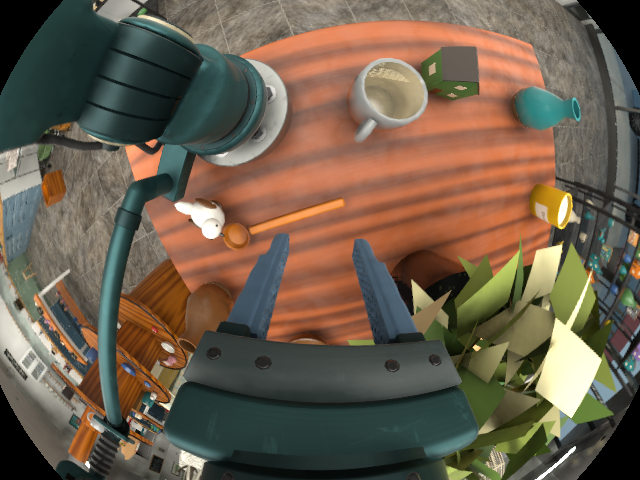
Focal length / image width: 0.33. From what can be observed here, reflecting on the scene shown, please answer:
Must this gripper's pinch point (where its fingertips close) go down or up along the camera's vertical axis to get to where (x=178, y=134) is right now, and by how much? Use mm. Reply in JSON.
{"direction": "up", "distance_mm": 83}

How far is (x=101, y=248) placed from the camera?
1401 mm

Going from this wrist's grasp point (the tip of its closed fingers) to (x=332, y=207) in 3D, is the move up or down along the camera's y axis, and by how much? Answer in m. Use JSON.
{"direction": "up", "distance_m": 0.051}

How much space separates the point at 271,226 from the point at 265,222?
1.1 cm

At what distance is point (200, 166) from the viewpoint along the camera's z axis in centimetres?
28.0

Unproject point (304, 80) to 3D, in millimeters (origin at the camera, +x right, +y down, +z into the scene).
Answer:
(-21, -220, 234)

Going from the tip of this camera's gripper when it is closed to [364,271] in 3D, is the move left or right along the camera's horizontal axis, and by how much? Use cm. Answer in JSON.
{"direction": "right", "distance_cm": 2.6}

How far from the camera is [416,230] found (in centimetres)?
32.6

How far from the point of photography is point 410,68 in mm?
155

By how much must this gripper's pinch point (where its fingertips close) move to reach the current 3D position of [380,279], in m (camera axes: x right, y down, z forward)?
(0.032, 0.017, -0.056)

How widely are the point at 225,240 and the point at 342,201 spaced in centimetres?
19.3

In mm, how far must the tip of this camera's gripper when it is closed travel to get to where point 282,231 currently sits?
170

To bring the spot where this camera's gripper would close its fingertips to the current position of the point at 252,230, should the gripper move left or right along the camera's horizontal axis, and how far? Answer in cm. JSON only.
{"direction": "left", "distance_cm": 10.5}

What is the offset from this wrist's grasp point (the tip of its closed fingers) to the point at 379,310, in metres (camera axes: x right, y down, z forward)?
(0.026, 0.028, -0.077)

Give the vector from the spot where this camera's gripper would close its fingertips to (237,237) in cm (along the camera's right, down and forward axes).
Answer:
(-13.4, -0.9, 15.6)

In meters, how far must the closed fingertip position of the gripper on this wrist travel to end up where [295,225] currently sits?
0.161

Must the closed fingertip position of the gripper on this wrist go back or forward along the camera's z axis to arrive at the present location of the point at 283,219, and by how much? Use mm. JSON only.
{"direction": "forward", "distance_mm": 138}

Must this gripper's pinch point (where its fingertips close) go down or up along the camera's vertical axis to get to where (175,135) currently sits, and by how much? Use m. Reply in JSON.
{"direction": "up", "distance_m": 0.082}

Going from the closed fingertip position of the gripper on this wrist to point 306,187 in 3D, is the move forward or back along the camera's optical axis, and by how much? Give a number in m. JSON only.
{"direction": "forward", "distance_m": 0.130}
